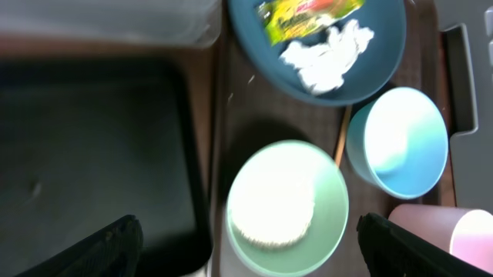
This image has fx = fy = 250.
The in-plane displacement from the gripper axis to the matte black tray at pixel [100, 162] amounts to 5.2in left and 1.7in down.
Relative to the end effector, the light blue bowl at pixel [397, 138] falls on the right.
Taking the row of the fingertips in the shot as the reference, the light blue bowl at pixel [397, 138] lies above it.
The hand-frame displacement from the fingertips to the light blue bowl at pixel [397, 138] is 7.5in right, 2.6in down and 8.4in forward.
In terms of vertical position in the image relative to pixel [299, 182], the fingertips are further down.
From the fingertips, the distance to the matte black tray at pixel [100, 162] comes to 7.2in.
